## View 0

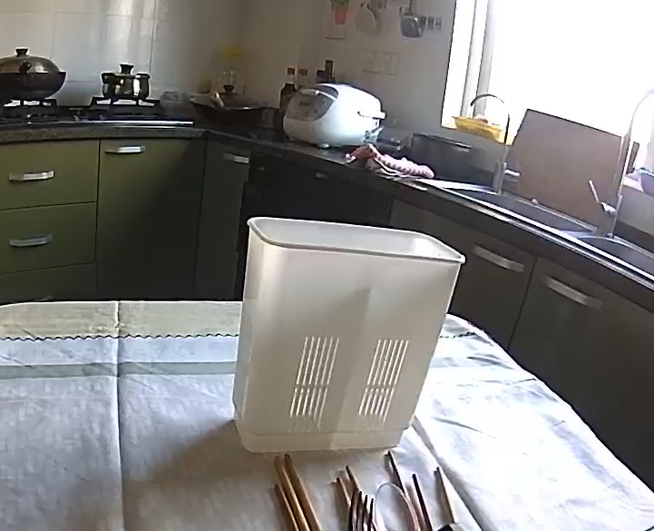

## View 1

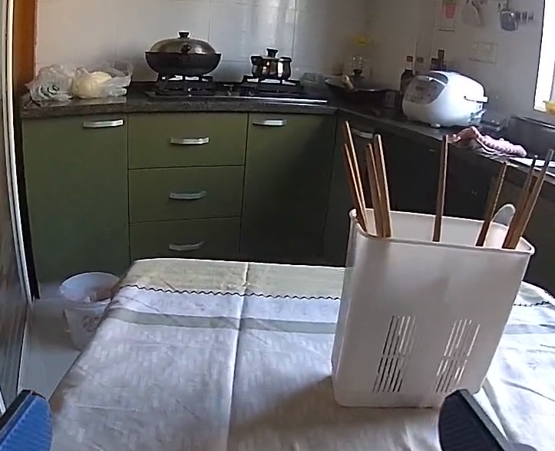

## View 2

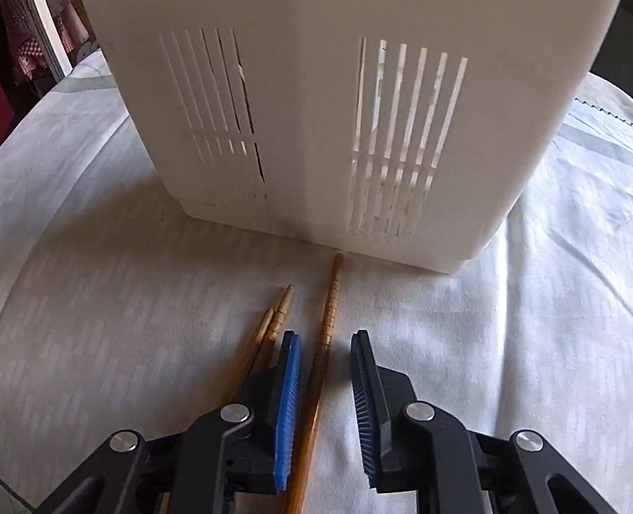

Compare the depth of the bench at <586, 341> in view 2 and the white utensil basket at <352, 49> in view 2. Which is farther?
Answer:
The bench is deeper.
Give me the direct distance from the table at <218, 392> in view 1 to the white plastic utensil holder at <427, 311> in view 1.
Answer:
0.19 meters or so.
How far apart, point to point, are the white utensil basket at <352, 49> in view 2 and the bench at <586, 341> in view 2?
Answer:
I get 0.15 meters.
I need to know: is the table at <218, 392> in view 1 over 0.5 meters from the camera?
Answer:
No
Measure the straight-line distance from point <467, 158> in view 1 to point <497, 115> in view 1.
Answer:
Around 0.59 meters, point to point.
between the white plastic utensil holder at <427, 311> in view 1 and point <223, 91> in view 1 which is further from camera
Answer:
It would be point <223, 91> in view 1.
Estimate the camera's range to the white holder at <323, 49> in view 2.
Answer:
Its depth is about 0.07 meters.
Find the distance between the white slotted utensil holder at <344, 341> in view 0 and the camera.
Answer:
Its depth is about 0.37 meters.
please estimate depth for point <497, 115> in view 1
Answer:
Roughly 1.71 meters.
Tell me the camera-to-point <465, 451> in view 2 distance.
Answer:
The depth is 0.06 meters.
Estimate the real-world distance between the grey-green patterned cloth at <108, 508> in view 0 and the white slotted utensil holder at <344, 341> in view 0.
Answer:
About 0.19 meters.
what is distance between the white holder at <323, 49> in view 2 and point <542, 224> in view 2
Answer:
That's roughly 0.14 meters.
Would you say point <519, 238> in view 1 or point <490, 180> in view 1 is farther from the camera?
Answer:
Point <490, 180> in view 1 is further away.
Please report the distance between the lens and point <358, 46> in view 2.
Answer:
That's 0.07 meters.
